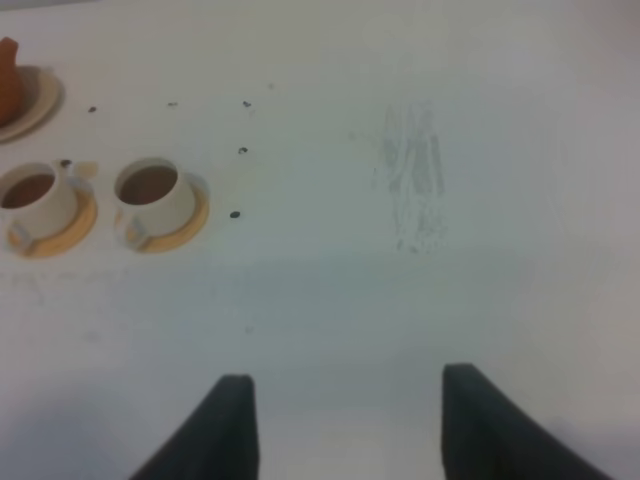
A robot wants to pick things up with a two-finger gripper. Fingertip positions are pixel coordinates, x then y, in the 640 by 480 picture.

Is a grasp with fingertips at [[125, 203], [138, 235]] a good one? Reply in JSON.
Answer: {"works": false, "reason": "too_narrow"}

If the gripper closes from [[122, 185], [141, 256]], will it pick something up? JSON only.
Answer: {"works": true}

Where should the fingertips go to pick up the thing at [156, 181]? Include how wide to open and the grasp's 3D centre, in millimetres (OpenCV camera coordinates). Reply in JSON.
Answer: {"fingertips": [[106, 233], [205, 189]], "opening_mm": 81, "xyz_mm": [-125, -26, 468]}

